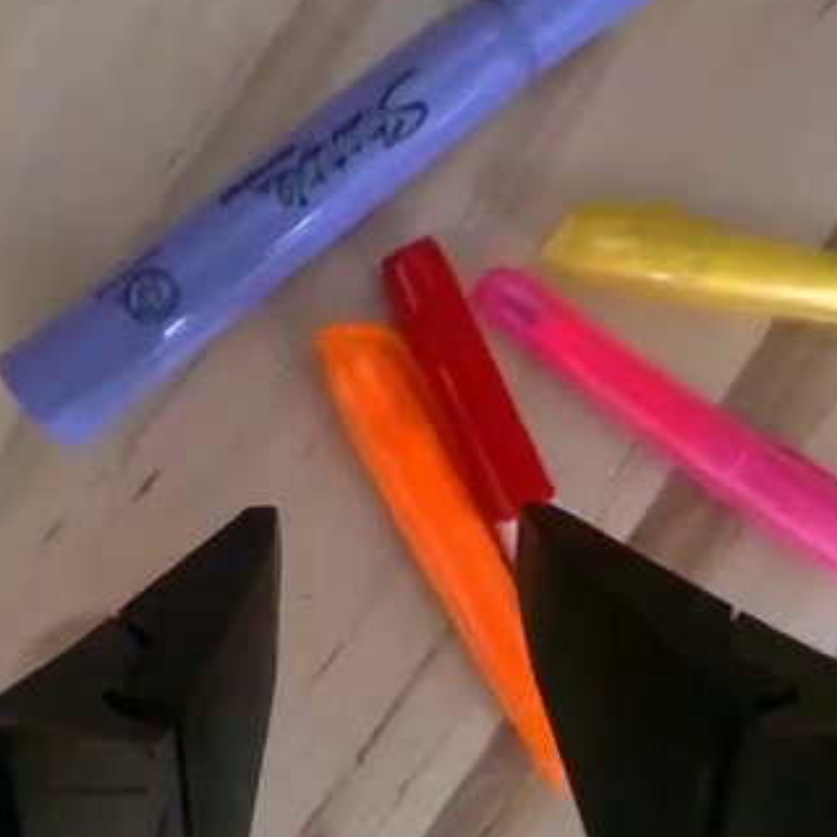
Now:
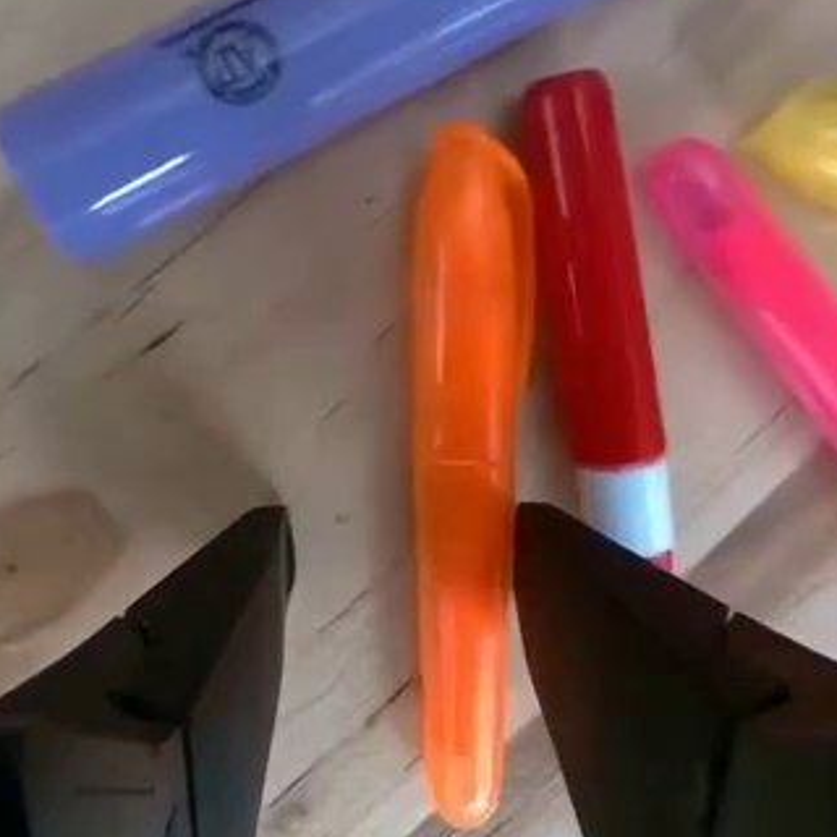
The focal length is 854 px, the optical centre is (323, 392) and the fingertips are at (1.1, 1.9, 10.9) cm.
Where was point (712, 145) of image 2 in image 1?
[515, 268]
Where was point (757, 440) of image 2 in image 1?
[622, 473]
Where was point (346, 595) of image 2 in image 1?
[328, 643]
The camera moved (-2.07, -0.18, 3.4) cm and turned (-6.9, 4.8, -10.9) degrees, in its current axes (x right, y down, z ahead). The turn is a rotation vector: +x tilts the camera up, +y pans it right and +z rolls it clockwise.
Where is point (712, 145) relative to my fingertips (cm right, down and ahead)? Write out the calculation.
Match in image 1: (515, 268)
Lens distortion: small
Without the rotation = (515, 268) rotated by (6.9, -4.8, 10.9) degrees = (475, 197)
Disparity in x = 475 - 712 = -237 px
Pixels from centre = 475 - 323 = 152 px
Depth = (focal length × move right - pixels from centre × move ahead) / disparity = (854 × (-2.07) - 152 × 3.4) / (-237) = (-1767.78 - 516.8) / (-237) = -2284.58 / (-237) = 9.6 cm
Right of the camera = (x - centre x) × depth / focal length = (712 - 323) × 9.6 / 854 = 4.4 cm
Down from the camera = (y - centre y) × depth / focal length = (145 - 392) × 9.6 / 854 = -2.8 cm
Offset = (right, down, depth) - fingertips = (4.4, -2.8, 9.6) - (1.1, 1.9, 10.9) = (3.3, -4.7, -1.3) cm
Would the fingertips close on that exact spot? no
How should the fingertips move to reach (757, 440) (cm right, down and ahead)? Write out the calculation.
Match in image 1: (622, 473)
Lens distortion: small
Without the rotation = (622, 473) rotated by (6.9, -4.8, 10.9) degrees = (532, 416)
Disparity in x = 532 - 757 = -225 px
Pixels from centre = 532 - 323 = 209 px
Depth = (focal length × move right - pixels from centre × move ahead) / disparity = (854 × (-2.07) - 209 × 3.4) / (-225) = (-1767.78 - 710.6) / (-225) = -2478.38 / (-225) = 11.0 cm
Right of the camera = (x - centre x) × depth / focal length = (757 - 323) × 11.0 / 854 = 5.6 cm
Down from the camera = (y - centre y) × depth / focal length = (440 - 392) × 11.0 / 854 = 0.6 cm
Offset = (right, down, depth) - fingertips = (5.6, 0.6, 11.0) - (1.1, 1.9, 10.9) = (4.5, -1.3, 0.1) cm
Would the fingertips close on that exact spot? maybe
